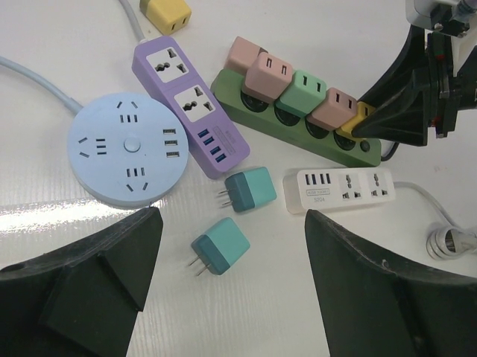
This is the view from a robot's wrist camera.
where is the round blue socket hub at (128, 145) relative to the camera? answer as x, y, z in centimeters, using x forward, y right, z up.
(27.1, -10.6, 3.4)

